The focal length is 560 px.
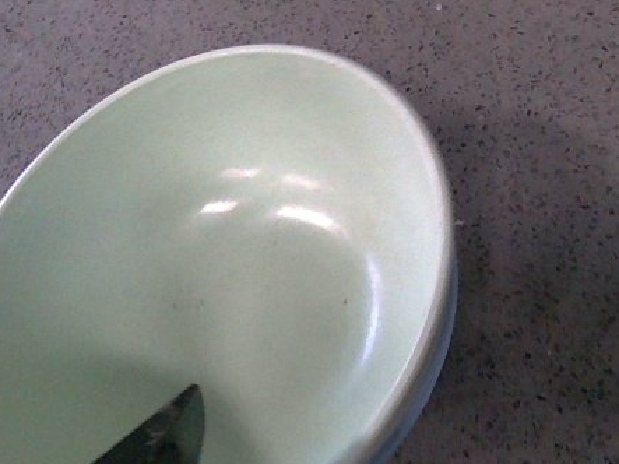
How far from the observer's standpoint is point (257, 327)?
19.5 cm

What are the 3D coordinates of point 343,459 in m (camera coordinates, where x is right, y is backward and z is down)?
(0.006, -0.103, 0.043)

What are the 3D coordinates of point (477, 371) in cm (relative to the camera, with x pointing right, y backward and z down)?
(5.3, -16.9, 4.4)

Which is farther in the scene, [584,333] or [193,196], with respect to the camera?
[193,196]

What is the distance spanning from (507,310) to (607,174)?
0.06m

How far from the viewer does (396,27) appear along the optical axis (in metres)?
0.23

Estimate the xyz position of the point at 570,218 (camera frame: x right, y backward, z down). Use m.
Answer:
(0.087, -0.179, -0.005)

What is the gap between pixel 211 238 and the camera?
0.20 m

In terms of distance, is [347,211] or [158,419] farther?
[347,211]

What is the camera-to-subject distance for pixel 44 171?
0.574 ft

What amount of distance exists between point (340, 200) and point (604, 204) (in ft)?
0.29

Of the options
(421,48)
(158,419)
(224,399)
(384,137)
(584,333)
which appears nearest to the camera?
(158,419)

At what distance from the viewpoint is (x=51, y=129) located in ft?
0.90

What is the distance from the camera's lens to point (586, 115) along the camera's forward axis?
0.630 feet

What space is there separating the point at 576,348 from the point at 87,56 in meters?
0.26

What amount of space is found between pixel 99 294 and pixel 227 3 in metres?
0.15

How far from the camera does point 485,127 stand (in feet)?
0.67

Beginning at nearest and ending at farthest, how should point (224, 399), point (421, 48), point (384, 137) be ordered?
point (384, 137)
point (224, 399)
point (421, 48)

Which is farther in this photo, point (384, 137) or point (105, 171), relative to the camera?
point (105, 171)

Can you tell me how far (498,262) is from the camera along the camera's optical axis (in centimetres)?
18.1

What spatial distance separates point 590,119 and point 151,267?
161mm

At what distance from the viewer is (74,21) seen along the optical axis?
300mm

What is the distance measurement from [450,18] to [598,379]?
15.1 cm
